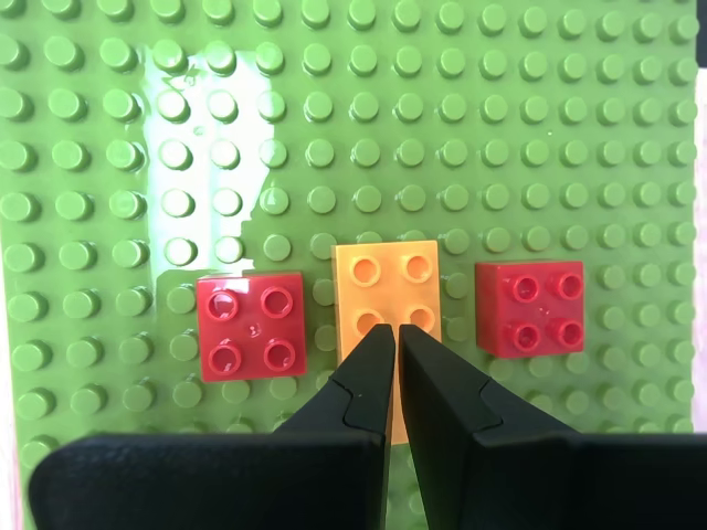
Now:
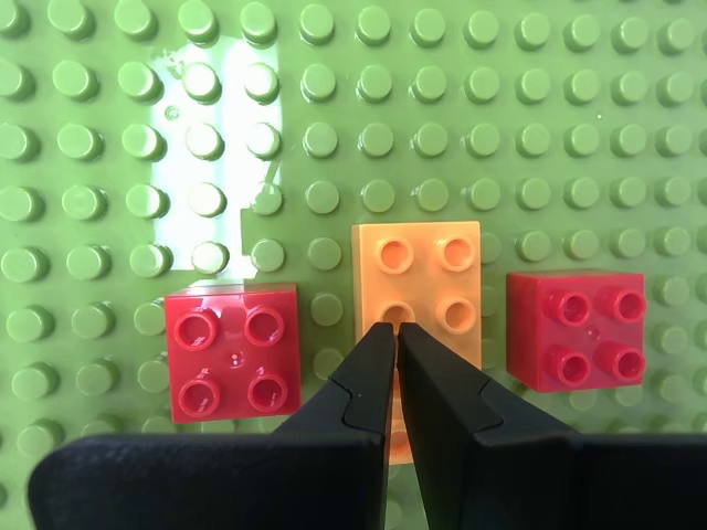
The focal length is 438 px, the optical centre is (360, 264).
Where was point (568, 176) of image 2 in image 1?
[524, 182]
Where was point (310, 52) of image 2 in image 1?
[312, 81]
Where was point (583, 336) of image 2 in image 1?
[535, 311]
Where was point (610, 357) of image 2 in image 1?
[556, 328]
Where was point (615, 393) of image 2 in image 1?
[566, 362]
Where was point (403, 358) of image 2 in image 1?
on the gripper
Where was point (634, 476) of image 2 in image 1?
on the gripper
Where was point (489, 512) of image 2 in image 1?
on the gripper
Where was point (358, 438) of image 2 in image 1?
on the gripper
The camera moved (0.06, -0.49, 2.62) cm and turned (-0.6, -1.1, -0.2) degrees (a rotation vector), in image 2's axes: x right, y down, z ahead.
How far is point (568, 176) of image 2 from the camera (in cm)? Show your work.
Same point in image 1: (524, 182)
Lens distortion: small
Without the rotation = (524, 182) rotated by (0.6, 1.1, 0.2) degrees = (534, 177)
Parallax in x = 534 - 568 = -34 px
Pixels from centre = 534 - 360 = 174 px
Depth = (focal length · move right - pixels from centre · move ahead) / parallax = (438 · 0.06 - 174 · 2.62) / (-34) = (26.28 - 455.88) / (-34) = -429.6 / (-34) = 12.6 cm
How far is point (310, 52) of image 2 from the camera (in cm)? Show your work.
Same point in image 1: (312, 81)
Lens distortion: small
Without the rotation = (312, 81) rotated by (0.6, 1.1, 0.2) degrees = (321, 76)
Parallax in y = 76 - 52 = 24 px
Pixels from centre = 76 - 264 = -188 px
Depth = (focal length · move down - pixels from centre · move ahead) / parallax = (438 · (-0.49) - (-188) · 2.62) / 24 = (-214.62 - (-492.56)) / 24 = 277.94 / 24 = 11.6 cm
